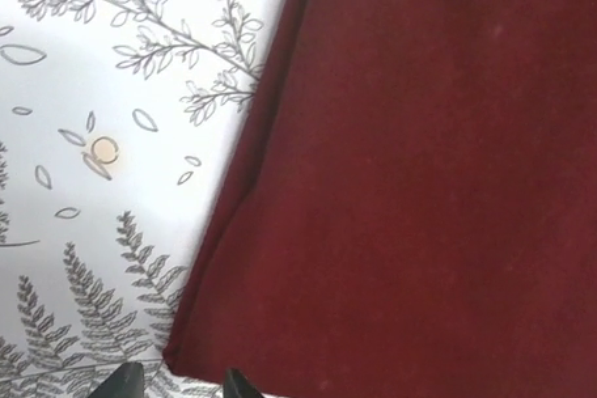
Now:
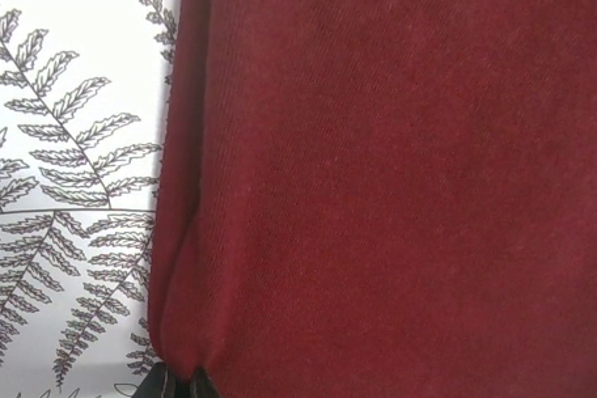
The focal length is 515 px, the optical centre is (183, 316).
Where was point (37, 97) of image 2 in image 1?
[158, 293]
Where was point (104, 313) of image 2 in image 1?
out of view
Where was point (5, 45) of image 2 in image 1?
[142, 265]
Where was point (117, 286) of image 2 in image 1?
out of view
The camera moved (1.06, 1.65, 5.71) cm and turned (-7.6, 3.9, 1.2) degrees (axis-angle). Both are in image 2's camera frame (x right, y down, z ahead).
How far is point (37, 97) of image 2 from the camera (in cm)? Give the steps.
Same point in image 1: (158, 293)
Lens distortion: small
With the camera's turn undone = (158, 293) rotated by (7.6, -3.9, -1.2) degrees = (121, 224)
Parallax in y = 224 - 97 = 127 px
Pixels from centre = 224 - 316 = -92 px
Depth = (focal length * move down - pixels from centre * move ahead) / parallax = (515 * 1.65 - (-92) * 5.71) / 127 = (849.75 - (-525.32)) / 127 = 1375.07 / 127 = 10.8 cm
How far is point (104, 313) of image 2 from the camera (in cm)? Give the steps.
Same point in image 1: out of view, so can't triangulate
Depth ≈ 13.6 cm
